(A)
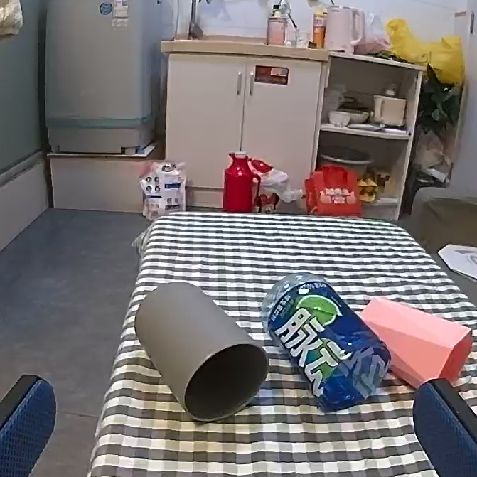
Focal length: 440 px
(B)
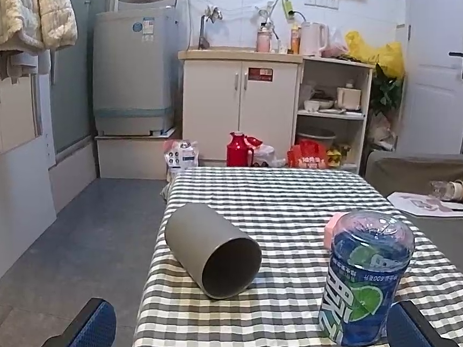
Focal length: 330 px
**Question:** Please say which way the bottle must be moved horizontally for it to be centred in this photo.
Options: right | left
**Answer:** left

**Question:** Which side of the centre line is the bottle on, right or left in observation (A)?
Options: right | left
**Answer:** right

